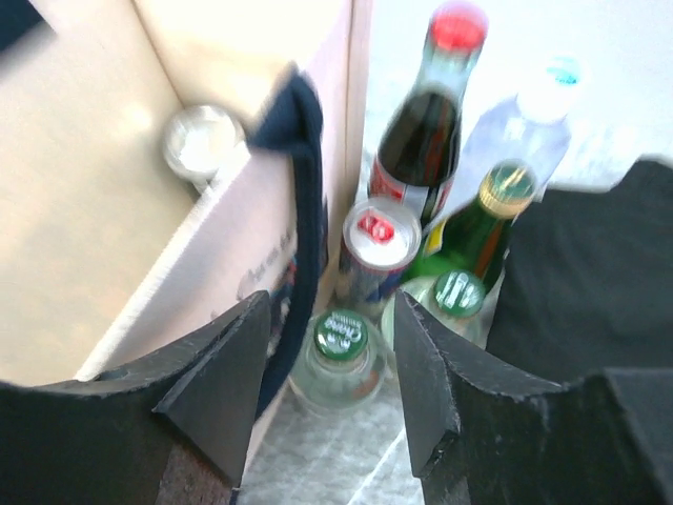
[request] In the camera image, which way does the gripper travel when it goes straight from the green bottle at (468, 241) over to the green-capped bottle at (338, 374): left or right?
[reply] Left.
[request] If the green-capped bottle at (338, 374) is towed to the right on screen, is it being pulled toward the green bottle at (468, 241)?
[reply] Yes.
